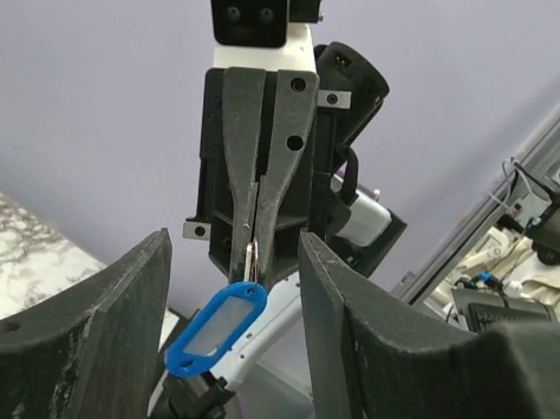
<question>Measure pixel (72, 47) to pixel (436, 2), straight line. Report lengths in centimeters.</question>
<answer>63.2 cm.</answer>
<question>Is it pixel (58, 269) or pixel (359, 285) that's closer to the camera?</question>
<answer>Pixel (359, 285).</answer>
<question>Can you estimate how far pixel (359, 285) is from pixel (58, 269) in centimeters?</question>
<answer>80.3 cm.</answer>
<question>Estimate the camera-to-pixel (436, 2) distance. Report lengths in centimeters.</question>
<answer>72.2 cm.</answer>
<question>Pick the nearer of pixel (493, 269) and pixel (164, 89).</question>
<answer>Pixel (164, 89).</answer>
